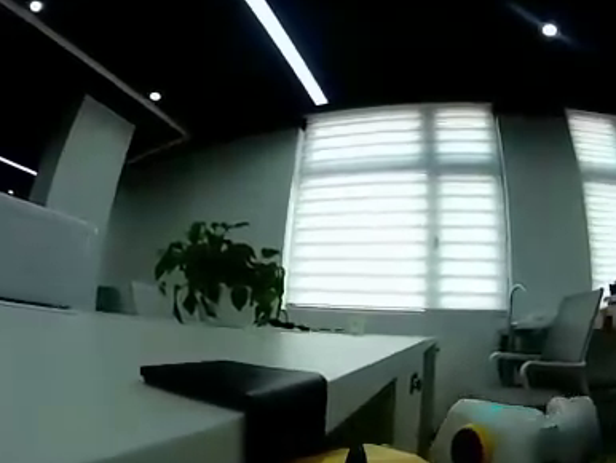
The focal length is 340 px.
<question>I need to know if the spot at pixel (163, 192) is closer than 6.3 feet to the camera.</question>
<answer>no</answer>
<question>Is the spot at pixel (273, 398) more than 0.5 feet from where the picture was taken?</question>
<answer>no</answer>
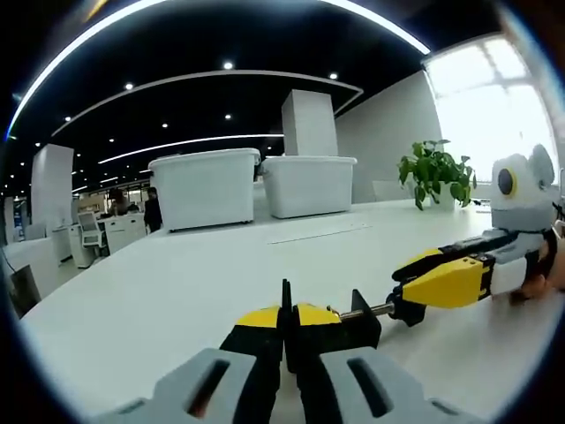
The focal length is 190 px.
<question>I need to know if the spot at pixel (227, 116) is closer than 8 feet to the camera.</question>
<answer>no</answer>
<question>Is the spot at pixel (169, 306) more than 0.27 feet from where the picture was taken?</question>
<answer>yes</answer>
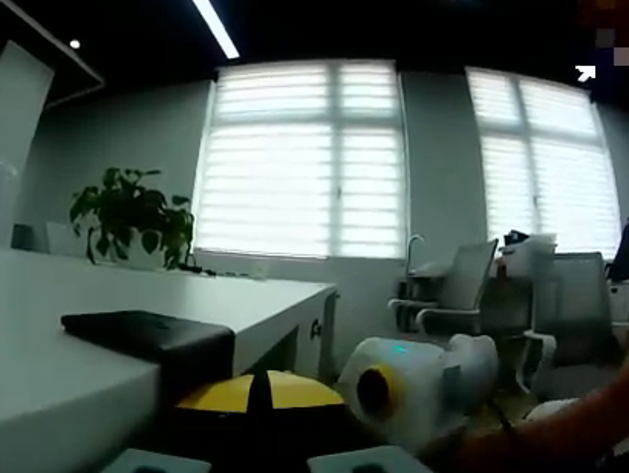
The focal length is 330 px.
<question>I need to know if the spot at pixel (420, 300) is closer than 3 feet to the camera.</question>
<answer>no</answer>
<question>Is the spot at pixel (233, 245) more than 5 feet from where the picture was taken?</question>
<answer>yes</answer>
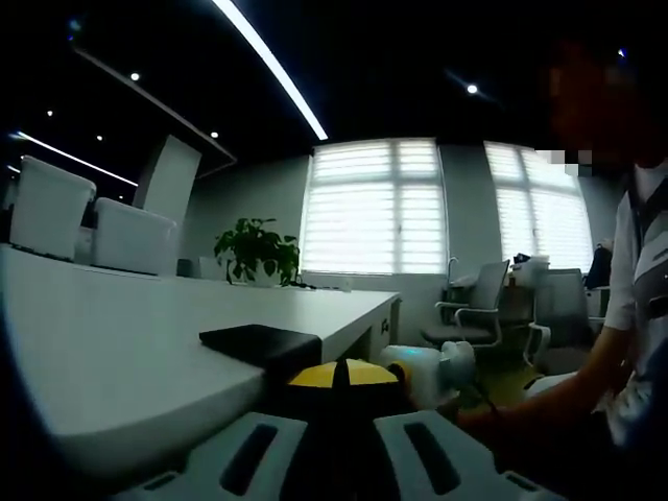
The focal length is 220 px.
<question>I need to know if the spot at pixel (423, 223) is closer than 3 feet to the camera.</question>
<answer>no</answer>
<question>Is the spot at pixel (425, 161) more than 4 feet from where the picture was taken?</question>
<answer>yes</answer>
